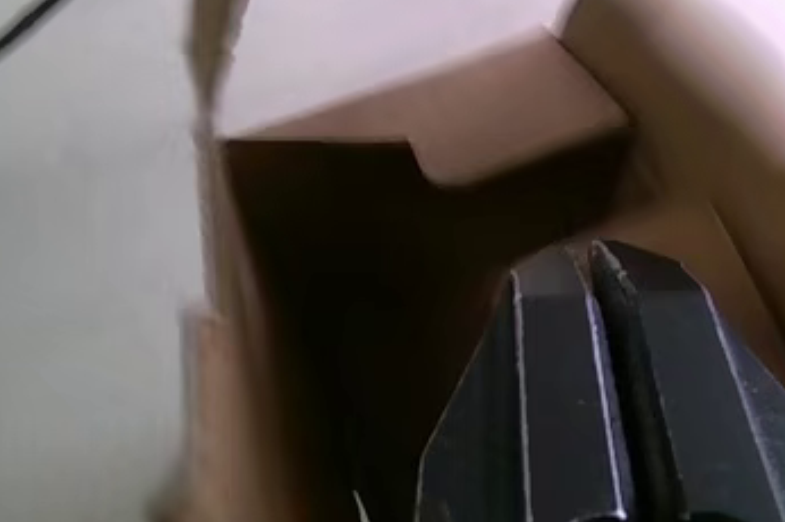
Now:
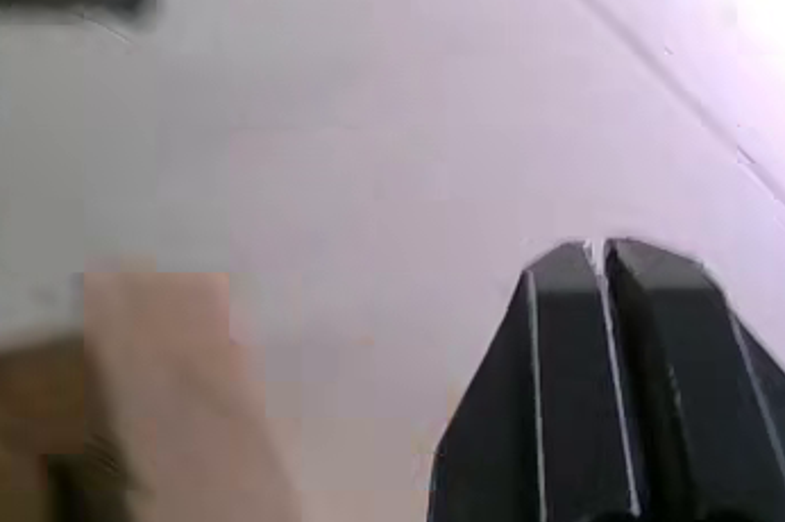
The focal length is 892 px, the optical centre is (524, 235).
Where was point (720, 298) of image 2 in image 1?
on the gripper
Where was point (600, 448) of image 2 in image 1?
on the gripper
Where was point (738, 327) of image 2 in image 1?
on the gripper
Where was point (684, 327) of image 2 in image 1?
on the gripper
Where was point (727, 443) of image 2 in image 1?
on the gripper
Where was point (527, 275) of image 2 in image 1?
on the gripper
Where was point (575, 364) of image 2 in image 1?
on the gripper
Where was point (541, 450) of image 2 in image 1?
on the gripper
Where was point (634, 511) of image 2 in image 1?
on the gripper
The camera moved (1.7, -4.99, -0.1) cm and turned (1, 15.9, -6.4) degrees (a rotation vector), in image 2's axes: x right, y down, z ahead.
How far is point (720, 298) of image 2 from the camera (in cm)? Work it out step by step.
In image 1: it moves with the camera, so can't triangulate
Depth ≈ 7.7 cm
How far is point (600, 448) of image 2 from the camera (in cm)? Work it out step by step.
In image 1: it moves with the camera, so can't triangulate
Depth ≈ 6.4 cm
